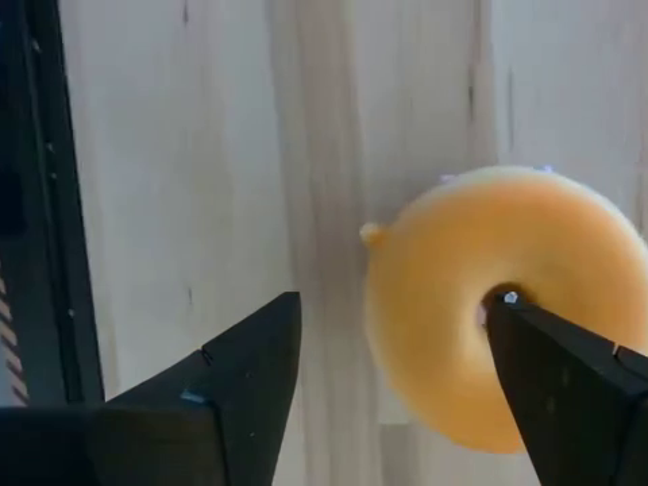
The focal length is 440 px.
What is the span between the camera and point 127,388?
15.8 cm

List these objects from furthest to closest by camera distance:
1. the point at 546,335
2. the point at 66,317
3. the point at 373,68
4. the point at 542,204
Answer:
the point at 66,317 → the point at 373,68 → the point at 542,204 → the point at 546,335

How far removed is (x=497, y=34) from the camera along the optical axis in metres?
0.129

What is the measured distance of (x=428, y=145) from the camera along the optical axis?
13.6 cm

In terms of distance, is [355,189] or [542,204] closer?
[542,204]

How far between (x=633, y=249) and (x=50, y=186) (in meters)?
0.178

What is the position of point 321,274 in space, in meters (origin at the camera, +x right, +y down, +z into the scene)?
(0.000, 0.010, 0.144)

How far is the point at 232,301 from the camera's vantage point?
0.149 m

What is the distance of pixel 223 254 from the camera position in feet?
0.486

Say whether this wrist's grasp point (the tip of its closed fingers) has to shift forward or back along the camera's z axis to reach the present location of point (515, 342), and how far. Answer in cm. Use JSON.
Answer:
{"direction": "back", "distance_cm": 1.8}

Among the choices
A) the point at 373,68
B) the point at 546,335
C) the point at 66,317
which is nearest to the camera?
the point at 546,335

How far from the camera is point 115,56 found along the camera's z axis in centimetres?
14.6

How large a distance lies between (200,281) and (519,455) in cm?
12.1

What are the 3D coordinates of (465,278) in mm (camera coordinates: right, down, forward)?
(36, 9, 111)

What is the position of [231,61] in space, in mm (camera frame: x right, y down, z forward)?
(-29, -58, 141)

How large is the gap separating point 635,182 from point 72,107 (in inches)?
7.17

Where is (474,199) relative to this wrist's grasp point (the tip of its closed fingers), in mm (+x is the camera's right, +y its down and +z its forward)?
(18, -29, 0)

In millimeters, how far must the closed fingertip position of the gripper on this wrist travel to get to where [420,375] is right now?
22

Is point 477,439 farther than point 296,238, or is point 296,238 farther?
point 296,238

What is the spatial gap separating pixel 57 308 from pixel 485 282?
14.1 centimetres

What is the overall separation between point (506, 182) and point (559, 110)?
0.142ft

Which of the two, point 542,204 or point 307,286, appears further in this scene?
point 307,286

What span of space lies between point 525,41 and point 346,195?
0.073 m

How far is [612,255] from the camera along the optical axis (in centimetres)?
10.6

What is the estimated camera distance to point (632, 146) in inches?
5.01

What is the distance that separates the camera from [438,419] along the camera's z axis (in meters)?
0.119

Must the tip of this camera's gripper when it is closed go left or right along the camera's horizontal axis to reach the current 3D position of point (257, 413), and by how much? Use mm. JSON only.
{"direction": "left", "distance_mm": 31}
